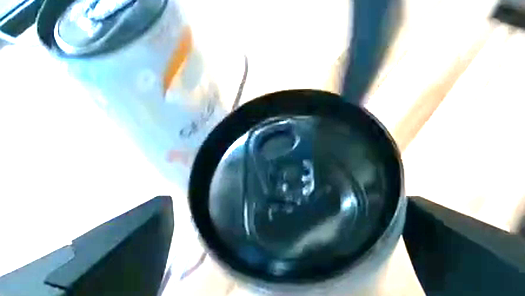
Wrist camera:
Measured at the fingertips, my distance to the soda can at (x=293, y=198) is 0.02 m.
